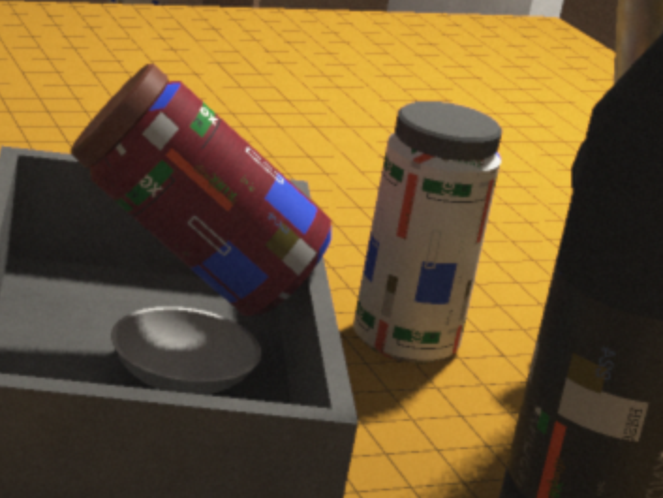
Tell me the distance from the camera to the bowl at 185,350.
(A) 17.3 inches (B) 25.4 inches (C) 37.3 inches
C
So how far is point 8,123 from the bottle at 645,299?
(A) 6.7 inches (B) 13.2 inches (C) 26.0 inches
C
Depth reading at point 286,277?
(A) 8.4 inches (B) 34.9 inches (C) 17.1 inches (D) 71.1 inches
B
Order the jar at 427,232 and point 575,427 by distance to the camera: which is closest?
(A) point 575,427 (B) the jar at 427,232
A
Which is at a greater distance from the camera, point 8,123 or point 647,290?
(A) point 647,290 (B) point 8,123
B
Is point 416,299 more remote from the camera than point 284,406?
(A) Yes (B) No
A
